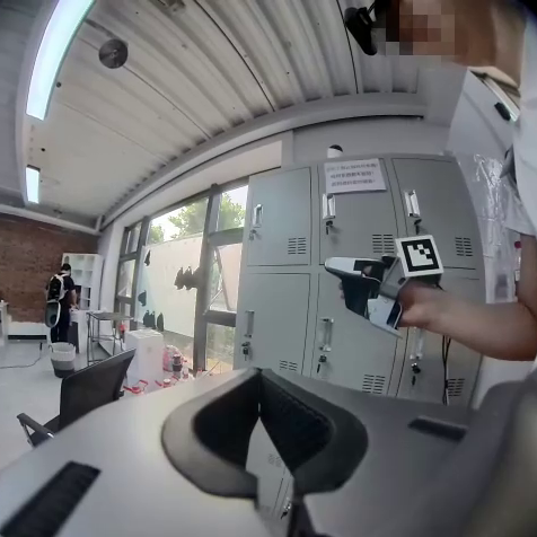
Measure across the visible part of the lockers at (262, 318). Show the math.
Actual size ≈ 26.6 cm
Endpoints: (238, 316), (307, 323)
Size in the image = √((307 − 238)² + (323 − 316)²) = 69 px
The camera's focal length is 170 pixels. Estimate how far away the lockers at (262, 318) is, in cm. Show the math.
Depth = focal length × actual size ÷ size in the image = 170 × 26.6 ÷ 69 = 65.5 cm
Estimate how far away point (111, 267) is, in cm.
274.6
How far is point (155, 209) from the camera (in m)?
2.333
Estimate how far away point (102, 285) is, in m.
2.653
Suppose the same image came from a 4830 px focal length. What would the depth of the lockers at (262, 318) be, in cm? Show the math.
Depth = focal length × actual size ÷ size in the image = 4830 × 26.6 ÷ 69 = 1862.0 cm
